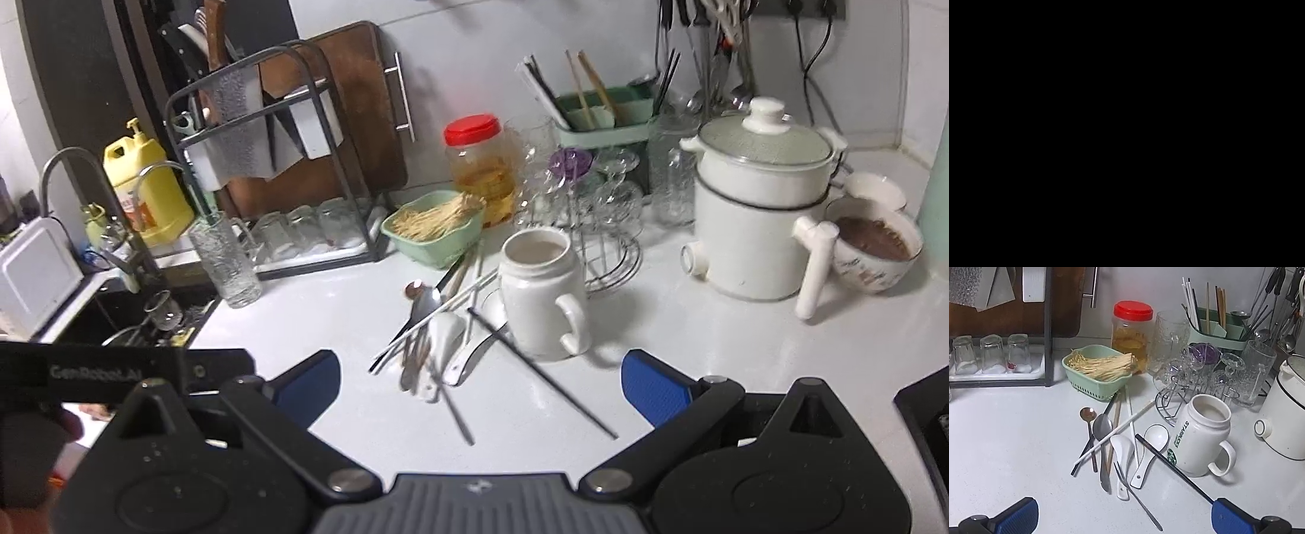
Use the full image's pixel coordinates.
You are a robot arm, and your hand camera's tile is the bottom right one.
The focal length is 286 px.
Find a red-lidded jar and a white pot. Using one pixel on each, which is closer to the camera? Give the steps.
Red-lidded jar: at (1132, 328), depth ~ 61.5 cm
White pot: at (1302, 409), depth ~ 47.9 cm
Compare the depths: 47.9 < 61.5
Closer: white pot
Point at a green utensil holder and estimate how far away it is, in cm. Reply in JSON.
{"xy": [1217, 330], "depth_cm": 65.4}
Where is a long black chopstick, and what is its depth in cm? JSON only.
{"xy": [1173, 468], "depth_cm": 48.6}
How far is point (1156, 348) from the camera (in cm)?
66.2
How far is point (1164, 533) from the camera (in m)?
0.400
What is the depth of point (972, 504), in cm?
37.8
